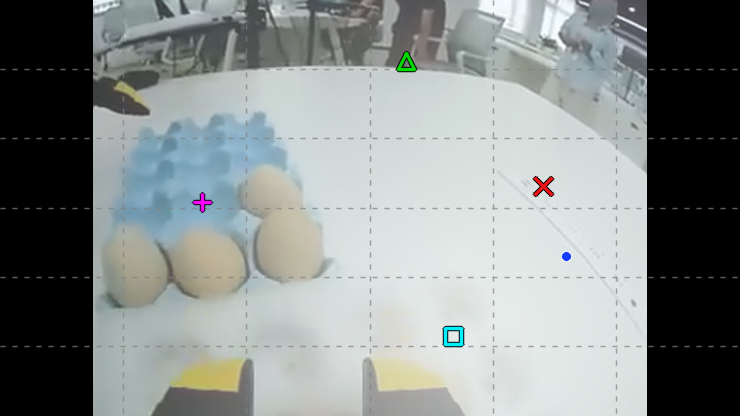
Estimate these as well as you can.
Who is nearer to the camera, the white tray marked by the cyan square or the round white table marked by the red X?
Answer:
the white tray
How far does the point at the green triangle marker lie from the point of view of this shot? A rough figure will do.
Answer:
221 cm
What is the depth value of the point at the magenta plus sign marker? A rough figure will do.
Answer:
20 cm
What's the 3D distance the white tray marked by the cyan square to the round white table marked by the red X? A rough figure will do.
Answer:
28 cm
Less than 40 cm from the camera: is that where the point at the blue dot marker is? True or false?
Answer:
true
